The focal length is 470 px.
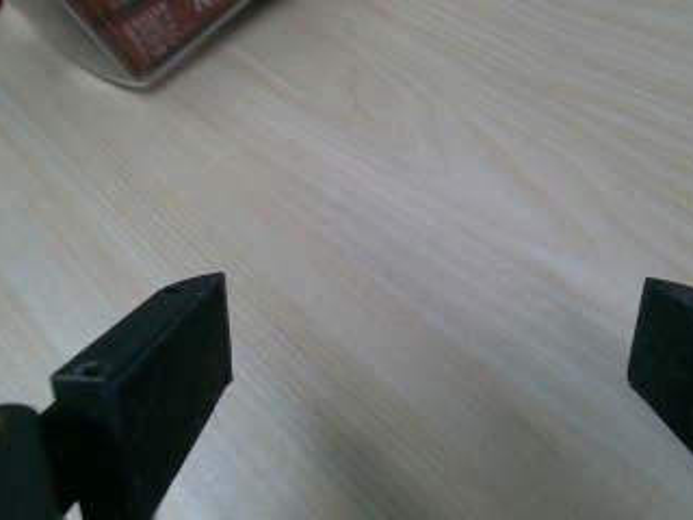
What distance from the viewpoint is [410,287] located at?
0.144m

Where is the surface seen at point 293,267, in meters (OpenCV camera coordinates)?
(-0.017, 0.002, 0.153)

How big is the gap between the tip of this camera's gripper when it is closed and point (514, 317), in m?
0.042

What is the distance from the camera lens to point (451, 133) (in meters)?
0.172

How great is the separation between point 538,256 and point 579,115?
0.064 m

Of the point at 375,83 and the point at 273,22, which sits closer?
the point at 375,83

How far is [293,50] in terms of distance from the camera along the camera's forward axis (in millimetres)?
204

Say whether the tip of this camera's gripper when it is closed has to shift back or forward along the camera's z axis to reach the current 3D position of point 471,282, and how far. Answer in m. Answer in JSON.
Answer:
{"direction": "forward", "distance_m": 0.031}

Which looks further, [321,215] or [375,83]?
[375,83]

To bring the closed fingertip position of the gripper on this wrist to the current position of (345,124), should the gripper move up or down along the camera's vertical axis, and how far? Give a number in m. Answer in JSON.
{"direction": "up", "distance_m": 0.058}

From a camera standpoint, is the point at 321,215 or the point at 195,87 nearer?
the point at 321,215

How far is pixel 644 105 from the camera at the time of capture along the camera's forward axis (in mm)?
168

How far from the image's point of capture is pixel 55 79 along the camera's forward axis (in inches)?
8.29

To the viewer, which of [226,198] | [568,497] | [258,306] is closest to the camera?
[568,497]

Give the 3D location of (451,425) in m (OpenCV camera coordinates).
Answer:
(0.028, 0.044, 0.124)

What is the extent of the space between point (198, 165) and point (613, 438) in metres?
0.160

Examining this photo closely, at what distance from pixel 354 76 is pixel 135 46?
3.31 inches

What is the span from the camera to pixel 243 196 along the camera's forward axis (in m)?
0.169

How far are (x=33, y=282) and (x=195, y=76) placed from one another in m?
0.101

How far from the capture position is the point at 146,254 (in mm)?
162

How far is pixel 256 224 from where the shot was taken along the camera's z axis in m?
0.162

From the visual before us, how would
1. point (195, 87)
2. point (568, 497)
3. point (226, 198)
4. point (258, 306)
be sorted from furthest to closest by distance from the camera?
point (195, 87) > point (226, 198) > point (258, 306) > point (568, 497)

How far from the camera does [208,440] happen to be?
0.131 meters

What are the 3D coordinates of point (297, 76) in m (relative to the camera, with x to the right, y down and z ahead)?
(-0.020, -0.075, 0.195)

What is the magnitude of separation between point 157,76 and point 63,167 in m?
0.051

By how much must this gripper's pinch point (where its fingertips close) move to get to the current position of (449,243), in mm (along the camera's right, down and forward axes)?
(16, -12, 38)

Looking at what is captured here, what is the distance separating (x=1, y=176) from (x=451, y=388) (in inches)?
7.14
